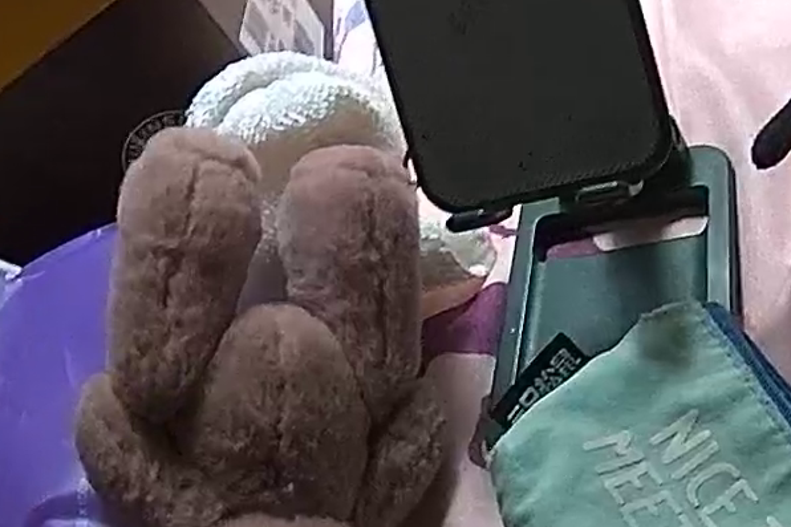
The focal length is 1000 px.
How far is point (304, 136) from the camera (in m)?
0.29
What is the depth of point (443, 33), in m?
0.24
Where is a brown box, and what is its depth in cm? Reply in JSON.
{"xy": [7, 112], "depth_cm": 32.8}
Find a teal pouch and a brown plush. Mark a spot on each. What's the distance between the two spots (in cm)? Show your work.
Teal pouch: at (670, 470), depth ≈ 23.2 cm
Brown plush: at (264, 441), depth ≈ 23.1 cm
Offset across the image ≈ 9.6 cm
Depth offset = 23.2 - 23.1 = 0.1 cm
Total distance = sqrt(offset across the image^2 + depth offset^2) = sqrt(9.6^2 + 0.1^2) = 9.6 cm
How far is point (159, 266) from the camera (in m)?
0.23
